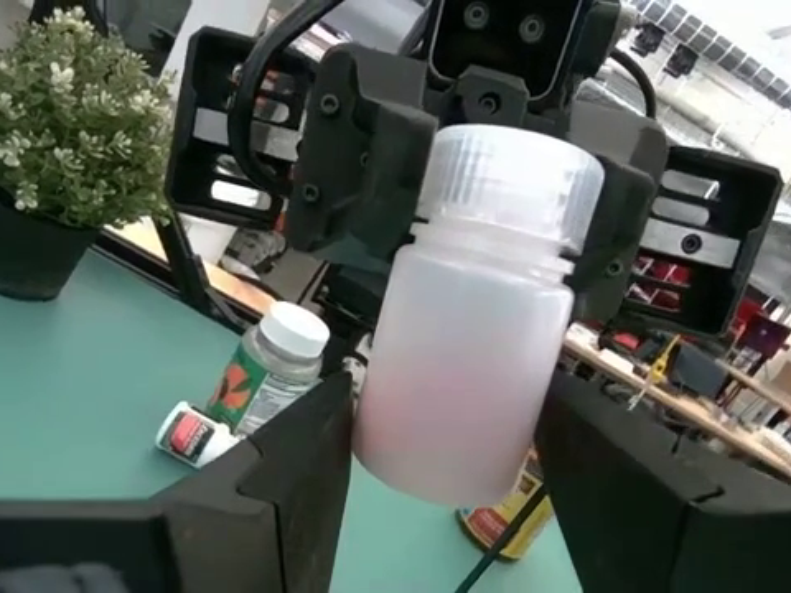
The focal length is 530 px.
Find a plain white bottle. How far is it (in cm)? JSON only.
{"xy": [477, 313], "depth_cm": 8.4}
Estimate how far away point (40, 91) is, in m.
0.353
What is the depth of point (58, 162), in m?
0.351
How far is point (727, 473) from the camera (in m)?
0.063
